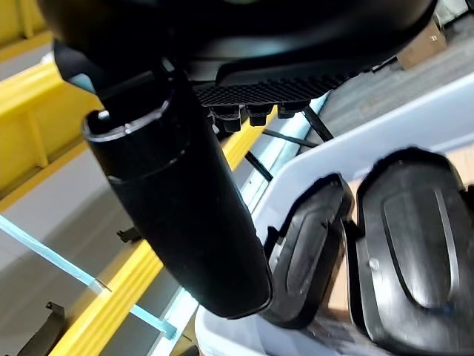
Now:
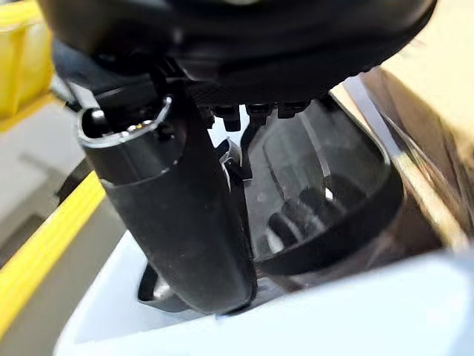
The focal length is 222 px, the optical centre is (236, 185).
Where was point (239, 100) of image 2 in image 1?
on the gripper
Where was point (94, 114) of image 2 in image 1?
on the gripper
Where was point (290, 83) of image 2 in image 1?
on the gripper
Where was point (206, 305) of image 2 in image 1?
on the gripper
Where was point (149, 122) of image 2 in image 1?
moved
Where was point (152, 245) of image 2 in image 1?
on the gripper
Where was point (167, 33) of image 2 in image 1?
on the gripper
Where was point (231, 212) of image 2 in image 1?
on the gripper
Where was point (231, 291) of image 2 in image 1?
on the gripper
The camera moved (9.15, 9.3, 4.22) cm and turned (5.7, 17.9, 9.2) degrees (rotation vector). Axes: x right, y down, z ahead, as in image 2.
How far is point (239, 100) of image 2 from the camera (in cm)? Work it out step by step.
Match in image 1: it moves with the camera, so can't triangulate
Estimated depth: about 7.0 cm
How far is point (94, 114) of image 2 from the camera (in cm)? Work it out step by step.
Match in image 1: it moves with the camera, so can't triangulate
Estimated depth: about 6.1 cm
